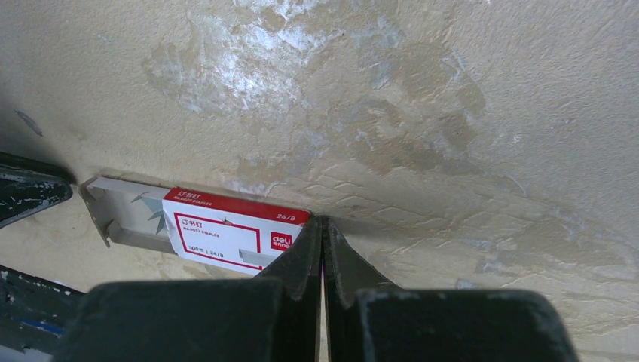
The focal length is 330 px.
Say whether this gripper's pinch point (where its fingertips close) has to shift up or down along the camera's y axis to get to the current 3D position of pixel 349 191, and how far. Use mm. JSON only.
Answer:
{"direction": "up", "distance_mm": 23}

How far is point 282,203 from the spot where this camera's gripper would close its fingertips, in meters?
0.025

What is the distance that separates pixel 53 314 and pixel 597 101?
0.368m

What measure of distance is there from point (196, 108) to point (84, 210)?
4.33 inches

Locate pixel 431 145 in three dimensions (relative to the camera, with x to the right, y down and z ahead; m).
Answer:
(0.039, -0.015, 0.119)

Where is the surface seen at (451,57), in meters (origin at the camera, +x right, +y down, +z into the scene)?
(0.040, -0.040, 0.102)

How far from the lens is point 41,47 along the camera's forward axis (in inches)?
5.21

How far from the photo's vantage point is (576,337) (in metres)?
0.156

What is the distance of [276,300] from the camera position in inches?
1.39

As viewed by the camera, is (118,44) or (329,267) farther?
(118,44)

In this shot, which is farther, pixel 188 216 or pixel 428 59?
pixel 188 216

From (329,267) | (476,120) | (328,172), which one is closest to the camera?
(329,267)

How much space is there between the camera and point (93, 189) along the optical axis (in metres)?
0.163

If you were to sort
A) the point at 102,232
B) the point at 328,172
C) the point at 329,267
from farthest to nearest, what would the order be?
the point at 102,232
the point at 328,172
the point at 329,267

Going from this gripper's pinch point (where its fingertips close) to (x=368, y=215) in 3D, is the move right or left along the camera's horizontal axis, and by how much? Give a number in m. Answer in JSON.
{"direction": "right", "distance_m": 0.020}

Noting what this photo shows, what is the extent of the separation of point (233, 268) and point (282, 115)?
0.085 m

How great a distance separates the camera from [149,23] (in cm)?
11.7

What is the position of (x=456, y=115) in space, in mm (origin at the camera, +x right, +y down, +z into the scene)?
(45, -24, 112)

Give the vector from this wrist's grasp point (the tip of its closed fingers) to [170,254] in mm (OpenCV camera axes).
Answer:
(-88, 14, 41)

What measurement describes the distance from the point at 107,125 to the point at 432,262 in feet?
0.529

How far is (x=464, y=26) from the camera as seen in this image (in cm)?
9.7

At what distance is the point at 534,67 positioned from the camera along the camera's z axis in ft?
0.324

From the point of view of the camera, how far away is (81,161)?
0.536ft

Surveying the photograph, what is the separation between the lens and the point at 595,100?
0.328 feet

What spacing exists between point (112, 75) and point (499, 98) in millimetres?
147

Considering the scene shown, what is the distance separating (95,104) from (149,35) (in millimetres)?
47
